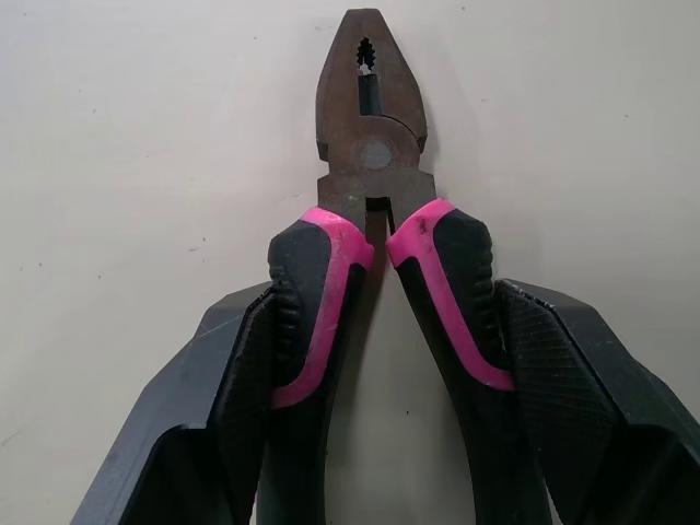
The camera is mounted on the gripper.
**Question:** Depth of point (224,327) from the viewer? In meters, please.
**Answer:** 0.073 m

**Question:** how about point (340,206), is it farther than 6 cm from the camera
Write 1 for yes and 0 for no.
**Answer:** 1

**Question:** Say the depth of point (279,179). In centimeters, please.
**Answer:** 11.1 cm

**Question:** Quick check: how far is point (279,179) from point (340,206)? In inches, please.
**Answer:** 1.0 in

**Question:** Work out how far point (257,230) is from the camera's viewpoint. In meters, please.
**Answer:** 0.106 m

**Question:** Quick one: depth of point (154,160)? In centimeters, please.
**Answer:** 11.3 cm

